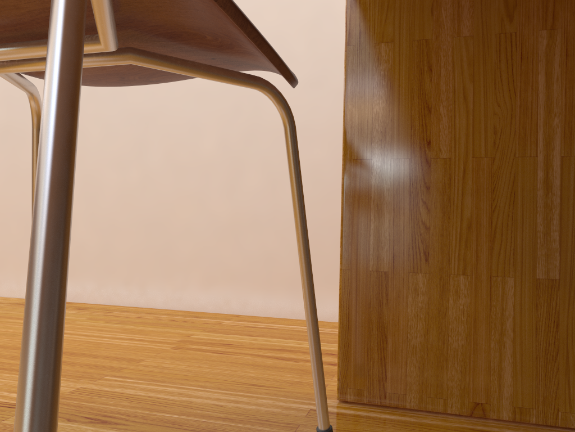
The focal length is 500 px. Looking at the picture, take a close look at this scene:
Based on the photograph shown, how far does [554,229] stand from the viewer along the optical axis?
58 cm

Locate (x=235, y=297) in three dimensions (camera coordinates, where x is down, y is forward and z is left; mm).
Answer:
(214, 1302, 136)

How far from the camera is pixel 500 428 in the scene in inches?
22.2

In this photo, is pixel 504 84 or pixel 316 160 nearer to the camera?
pixel 504 84

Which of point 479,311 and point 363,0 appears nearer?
point 479,311

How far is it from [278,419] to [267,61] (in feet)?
1.32

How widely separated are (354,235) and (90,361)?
0.48 meters

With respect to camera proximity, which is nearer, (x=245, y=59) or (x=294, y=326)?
(x=245, y=59)

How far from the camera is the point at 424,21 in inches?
24.7

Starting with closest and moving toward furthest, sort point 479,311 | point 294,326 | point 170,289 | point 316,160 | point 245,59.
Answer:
point 245,59, point 479,311, point 294,326, point 316,160, point 170,289

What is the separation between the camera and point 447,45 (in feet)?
2.03

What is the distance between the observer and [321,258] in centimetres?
124

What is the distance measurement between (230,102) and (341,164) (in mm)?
346

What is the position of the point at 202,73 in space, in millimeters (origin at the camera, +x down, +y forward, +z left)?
(-116, 406, 69)

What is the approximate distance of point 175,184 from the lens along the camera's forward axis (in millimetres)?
1363

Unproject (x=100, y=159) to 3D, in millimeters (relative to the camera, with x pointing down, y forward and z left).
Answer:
(-162, 1433, 537)

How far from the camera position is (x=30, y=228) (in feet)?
4.89

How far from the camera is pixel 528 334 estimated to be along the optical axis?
0.58 metres

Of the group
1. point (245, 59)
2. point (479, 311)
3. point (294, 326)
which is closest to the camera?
point (245, 59)

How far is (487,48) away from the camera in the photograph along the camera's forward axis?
607mm

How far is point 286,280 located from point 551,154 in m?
0.79

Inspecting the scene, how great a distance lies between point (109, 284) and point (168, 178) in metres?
0.35

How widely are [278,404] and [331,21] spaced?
3.20ft
